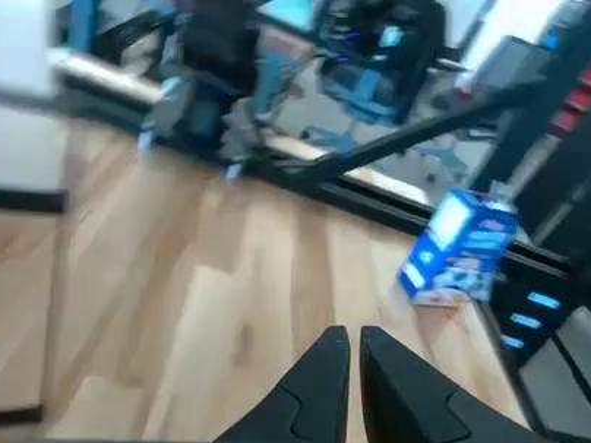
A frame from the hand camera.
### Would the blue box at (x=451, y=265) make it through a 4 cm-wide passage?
No

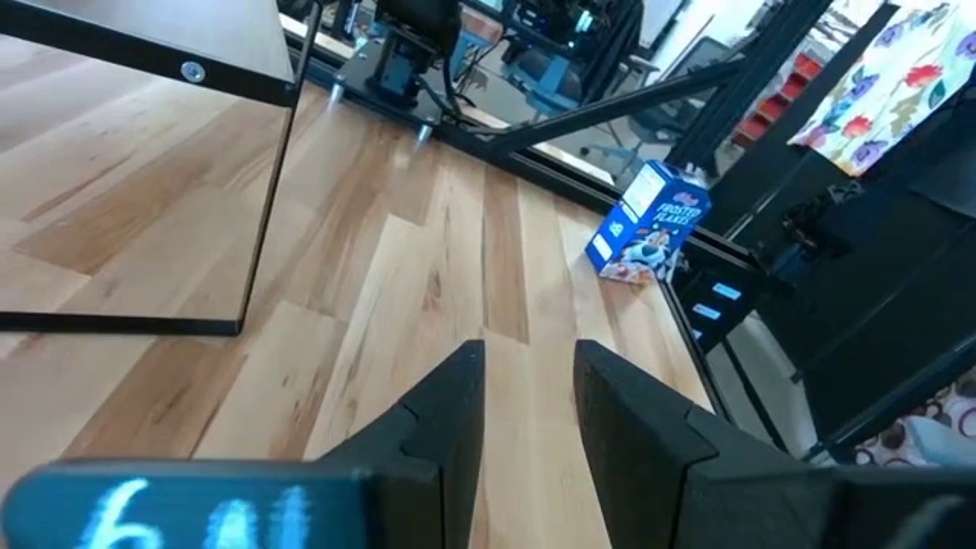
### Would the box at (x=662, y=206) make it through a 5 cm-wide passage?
No

